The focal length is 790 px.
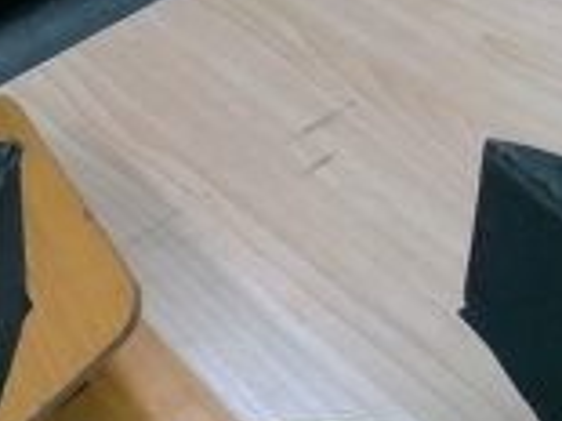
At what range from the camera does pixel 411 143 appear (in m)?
0.351

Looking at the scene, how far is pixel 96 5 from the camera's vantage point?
155.6cm

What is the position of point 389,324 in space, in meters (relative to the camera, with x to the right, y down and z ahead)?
(0.037, 0.040, 0.290)

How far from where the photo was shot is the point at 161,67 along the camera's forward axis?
0.407 m

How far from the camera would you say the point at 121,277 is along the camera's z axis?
0.718 ft

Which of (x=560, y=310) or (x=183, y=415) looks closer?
(x=560, y=310)

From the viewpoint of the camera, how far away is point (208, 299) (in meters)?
0.304

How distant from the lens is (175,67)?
1.332 ft

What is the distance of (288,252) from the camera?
12.47 inches

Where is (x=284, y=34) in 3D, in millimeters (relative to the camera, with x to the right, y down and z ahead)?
(1, -93, 414)

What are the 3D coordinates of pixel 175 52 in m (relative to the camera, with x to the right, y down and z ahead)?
(-0.057, -0.085, 0.414)

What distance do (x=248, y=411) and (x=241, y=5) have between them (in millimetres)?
247

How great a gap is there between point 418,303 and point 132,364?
0.344 feet

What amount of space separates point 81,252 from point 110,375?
0.212 feet

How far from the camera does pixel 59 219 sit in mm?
239

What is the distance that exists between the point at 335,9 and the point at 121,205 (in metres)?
0.169

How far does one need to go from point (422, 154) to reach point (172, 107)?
12.2 cm

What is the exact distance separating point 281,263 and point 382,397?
0.067 metres

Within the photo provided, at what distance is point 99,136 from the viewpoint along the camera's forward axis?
374mm
